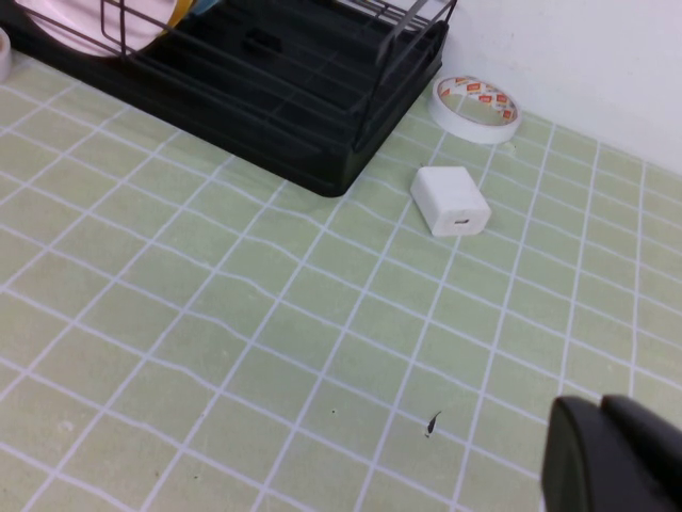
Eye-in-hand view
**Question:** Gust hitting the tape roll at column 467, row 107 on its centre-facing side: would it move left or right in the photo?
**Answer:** right

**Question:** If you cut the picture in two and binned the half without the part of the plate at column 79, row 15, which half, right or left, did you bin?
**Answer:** right

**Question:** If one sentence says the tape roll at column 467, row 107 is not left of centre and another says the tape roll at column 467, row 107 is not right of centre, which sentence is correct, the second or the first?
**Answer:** the first

